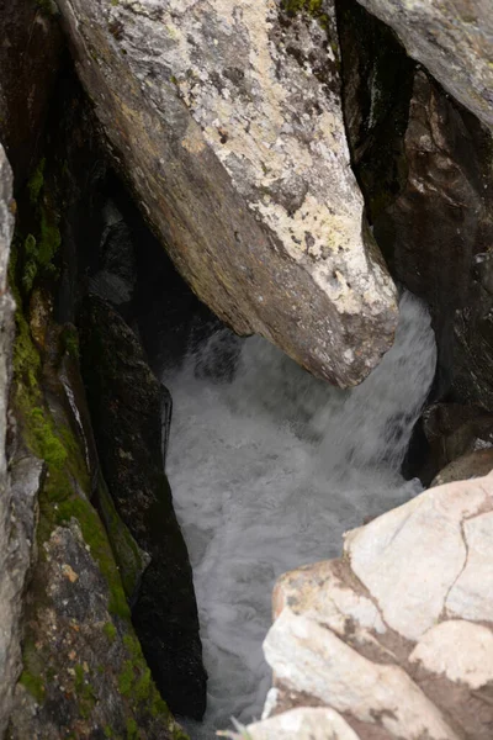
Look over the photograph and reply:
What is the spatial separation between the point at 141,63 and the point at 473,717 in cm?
474

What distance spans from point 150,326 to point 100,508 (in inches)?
162

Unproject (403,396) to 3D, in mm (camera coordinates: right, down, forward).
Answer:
(2083, 351, 9883)

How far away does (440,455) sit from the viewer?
9.07 meters

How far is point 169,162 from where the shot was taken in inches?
237

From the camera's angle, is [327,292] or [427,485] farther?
[427,485]

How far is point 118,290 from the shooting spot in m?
9.09

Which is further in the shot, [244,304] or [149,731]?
[244,304]

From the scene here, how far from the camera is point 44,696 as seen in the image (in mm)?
4555

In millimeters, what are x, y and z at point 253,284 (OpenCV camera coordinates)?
(57, -720, 6266)

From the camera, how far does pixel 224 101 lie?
215 inches

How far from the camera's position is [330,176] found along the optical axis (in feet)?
18.3

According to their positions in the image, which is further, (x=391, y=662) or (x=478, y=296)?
(x=478, y=296)

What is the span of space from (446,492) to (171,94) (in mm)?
3490

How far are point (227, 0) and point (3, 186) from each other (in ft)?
7.17

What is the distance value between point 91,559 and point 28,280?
239cm

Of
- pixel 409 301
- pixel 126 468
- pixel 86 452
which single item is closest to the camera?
pixel 86 452

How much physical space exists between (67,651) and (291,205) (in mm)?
3483

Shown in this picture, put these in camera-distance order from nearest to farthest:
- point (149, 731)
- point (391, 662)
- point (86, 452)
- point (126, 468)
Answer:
point (391, 662) < point (149, 731) < point (86, 452) < point (126, 468)

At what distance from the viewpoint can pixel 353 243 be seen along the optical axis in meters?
5.60

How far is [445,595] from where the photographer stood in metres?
3.78

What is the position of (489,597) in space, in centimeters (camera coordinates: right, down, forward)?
(122, 114, 374)

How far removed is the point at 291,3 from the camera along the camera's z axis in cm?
534
